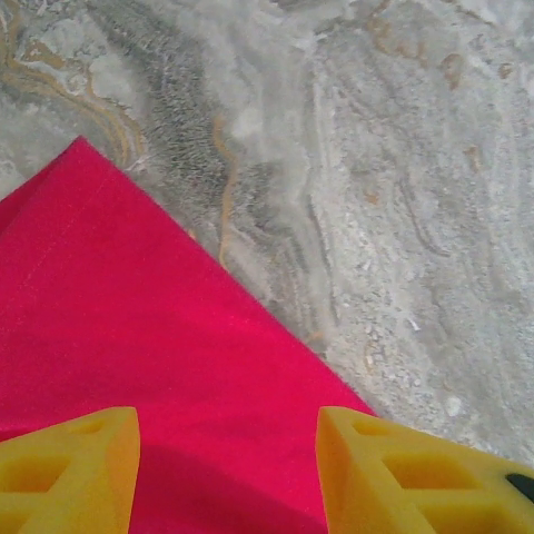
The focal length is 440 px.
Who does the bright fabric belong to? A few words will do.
Can't tell from the photo
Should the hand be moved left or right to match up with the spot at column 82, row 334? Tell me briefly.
Confirmed: left.
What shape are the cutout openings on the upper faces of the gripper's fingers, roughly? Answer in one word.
Rectangular
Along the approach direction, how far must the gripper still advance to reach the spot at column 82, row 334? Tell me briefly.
About 5.6 cm.
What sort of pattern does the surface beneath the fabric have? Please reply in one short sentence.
It has a marbled, stone-like pattern of grey and white with wavy tan veins.
